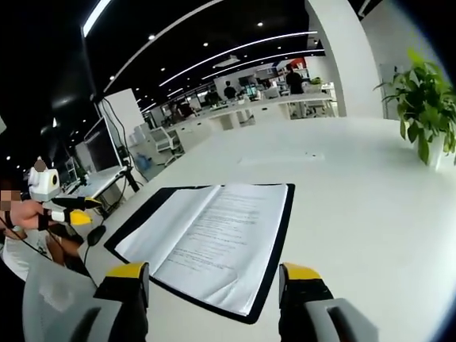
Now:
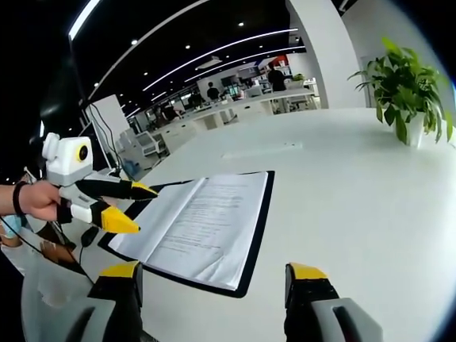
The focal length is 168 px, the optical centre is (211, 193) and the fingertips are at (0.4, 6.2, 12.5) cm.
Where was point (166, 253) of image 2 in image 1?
[176, 268]
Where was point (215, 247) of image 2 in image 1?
[228, 267]
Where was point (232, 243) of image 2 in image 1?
[247, 265]
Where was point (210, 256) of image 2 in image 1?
[223, 278]
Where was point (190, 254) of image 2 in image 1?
[202, 272]
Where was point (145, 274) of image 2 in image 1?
[152, 285]
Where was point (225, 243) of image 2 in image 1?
[240, 264]
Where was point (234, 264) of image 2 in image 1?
[248, 289]
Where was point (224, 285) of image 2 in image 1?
[236, 310]
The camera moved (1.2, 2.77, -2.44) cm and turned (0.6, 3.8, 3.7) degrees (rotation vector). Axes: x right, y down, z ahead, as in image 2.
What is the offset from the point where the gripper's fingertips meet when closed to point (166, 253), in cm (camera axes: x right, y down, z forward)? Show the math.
Match in image 1: (176, 268)
Lens distortion: too large to triangulate
Depth ≈ 28.9 cm
Right of the camera ≈ -8.3 cm
Down from the camera ≈ 11.1 cm
From the fingertips = (right, down, depth) − fingertips = (-8.3, 11.1, 28.9) − (0.4, 6.2, 12.5) = (-8.7, 4.9, 16.4) cm
Between the fingers? no
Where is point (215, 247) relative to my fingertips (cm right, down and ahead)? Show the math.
Match in image 1: (228, 267)
Lens distortion: too large to triangulate
Depth ≈ 26.4 cm
Right of the camera ≈ 0.6 cm
Down from the camera ≈ 8.7 cm
From the fingertips = (right, down, depth) − fingertips = (0.6, 8.7, 26.4) − (0.4, 6.2, 12.5) = (0.2, 2.5, 13.9) cm
Between the fingers? no
